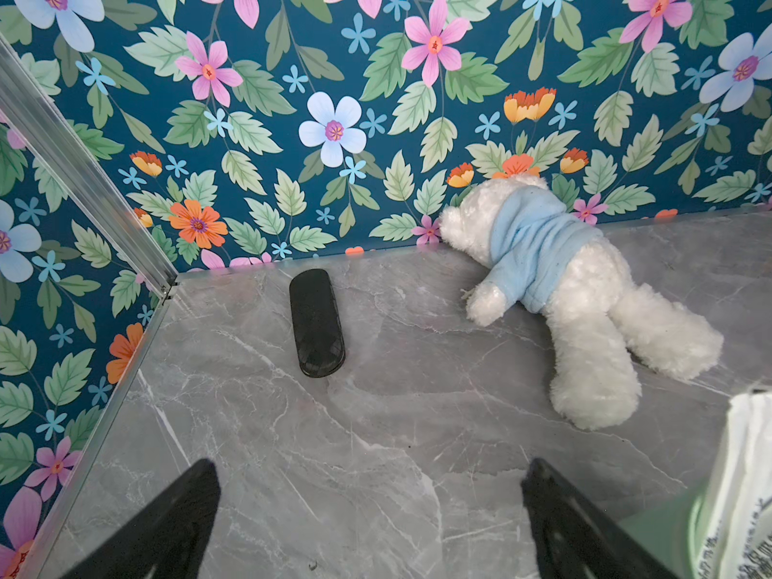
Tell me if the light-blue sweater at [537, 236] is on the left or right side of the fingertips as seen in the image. Right.
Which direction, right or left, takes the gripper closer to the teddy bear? Right.
